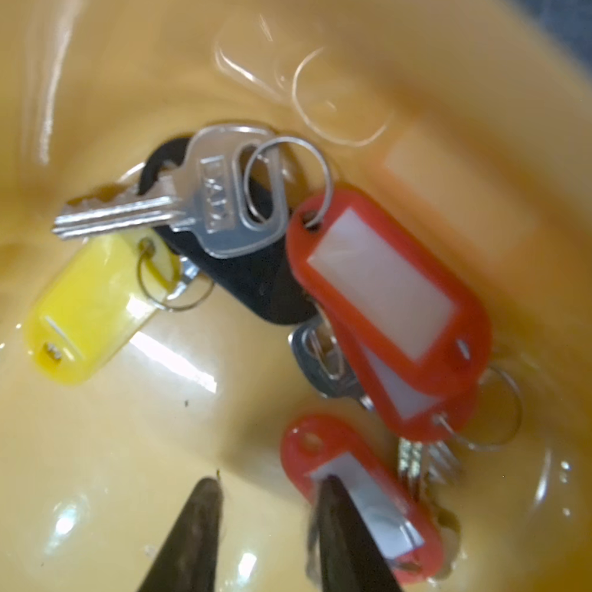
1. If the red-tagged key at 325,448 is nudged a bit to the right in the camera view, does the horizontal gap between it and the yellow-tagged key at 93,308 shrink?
No.
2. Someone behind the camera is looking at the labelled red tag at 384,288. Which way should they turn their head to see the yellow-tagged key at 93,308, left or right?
Left.
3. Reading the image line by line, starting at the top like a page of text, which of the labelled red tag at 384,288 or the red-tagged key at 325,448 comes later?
The red-tagged key.
